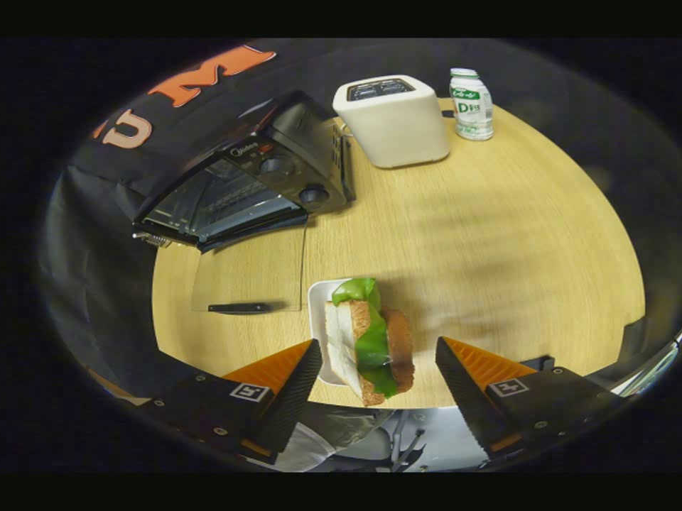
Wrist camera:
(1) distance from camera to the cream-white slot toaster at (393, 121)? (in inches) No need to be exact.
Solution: 9 in
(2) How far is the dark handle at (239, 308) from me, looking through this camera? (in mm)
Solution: 359 mm
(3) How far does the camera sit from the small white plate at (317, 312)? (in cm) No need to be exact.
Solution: 26 cm
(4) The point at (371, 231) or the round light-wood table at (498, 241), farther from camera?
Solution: The point at (371, 231)
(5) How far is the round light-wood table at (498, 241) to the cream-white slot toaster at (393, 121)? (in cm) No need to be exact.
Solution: 21 cm
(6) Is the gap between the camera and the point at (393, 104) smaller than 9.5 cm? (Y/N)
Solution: N
